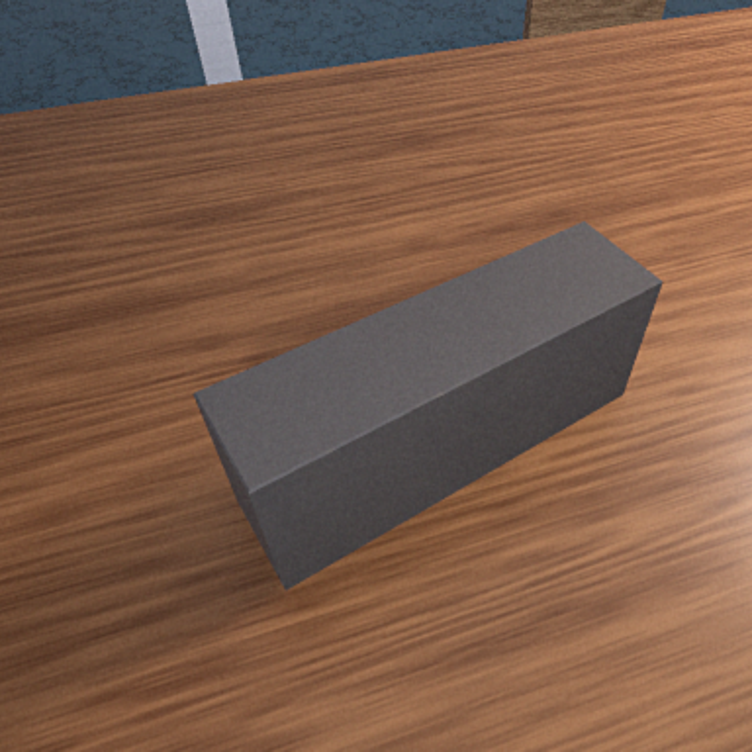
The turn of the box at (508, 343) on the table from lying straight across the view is 30 degrees.
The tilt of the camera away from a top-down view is 41 degrees.
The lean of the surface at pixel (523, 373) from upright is 0 degrees.
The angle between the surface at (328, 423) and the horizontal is 0 degrees.
